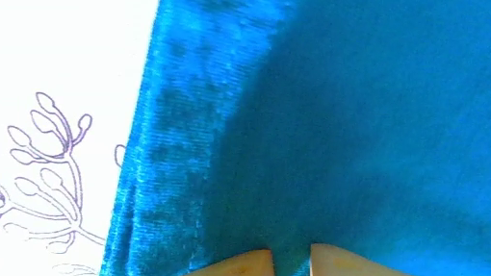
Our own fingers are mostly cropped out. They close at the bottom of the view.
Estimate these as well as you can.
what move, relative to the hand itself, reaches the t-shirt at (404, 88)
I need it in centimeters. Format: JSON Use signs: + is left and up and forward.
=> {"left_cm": -2.5, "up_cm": 4.3, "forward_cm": 1.0}
